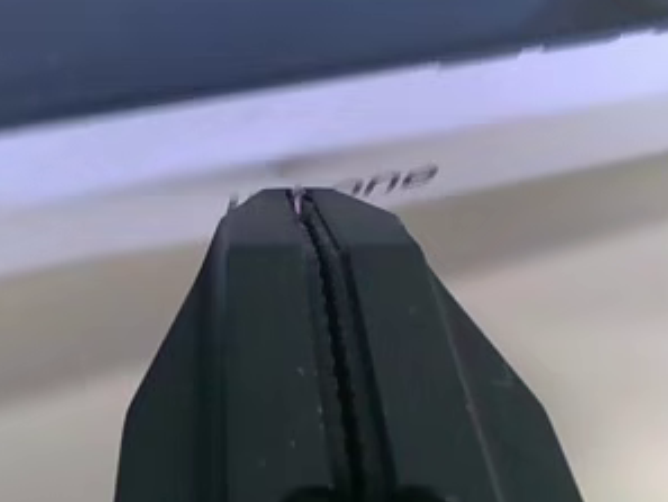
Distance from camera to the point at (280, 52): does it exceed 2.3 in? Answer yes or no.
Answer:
Yes.
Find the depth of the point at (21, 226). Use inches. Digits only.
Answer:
3.7
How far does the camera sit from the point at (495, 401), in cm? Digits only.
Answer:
7.0
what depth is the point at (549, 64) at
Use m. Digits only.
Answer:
0.106
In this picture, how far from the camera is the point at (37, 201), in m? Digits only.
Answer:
0.088
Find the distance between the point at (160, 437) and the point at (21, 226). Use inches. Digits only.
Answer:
1.5
